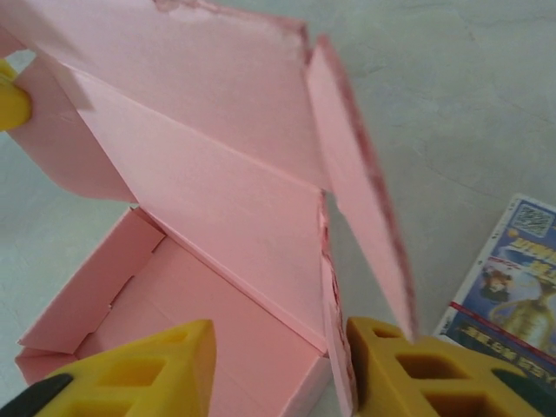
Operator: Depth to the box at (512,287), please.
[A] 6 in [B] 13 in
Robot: A
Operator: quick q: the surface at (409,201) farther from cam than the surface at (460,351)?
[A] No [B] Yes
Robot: B
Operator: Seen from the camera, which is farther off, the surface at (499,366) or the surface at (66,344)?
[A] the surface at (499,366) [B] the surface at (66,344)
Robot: B
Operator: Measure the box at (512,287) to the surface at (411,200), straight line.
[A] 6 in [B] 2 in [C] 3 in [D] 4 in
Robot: C
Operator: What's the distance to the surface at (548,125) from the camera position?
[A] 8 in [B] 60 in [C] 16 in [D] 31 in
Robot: A
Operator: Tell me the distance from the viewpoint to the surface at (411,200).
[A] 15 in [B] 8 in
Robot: B
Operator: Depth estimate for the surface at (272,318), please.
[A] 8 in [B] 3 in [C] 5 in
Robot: A
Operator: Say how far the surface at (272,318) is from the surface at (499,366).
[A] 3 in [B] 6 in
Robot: B
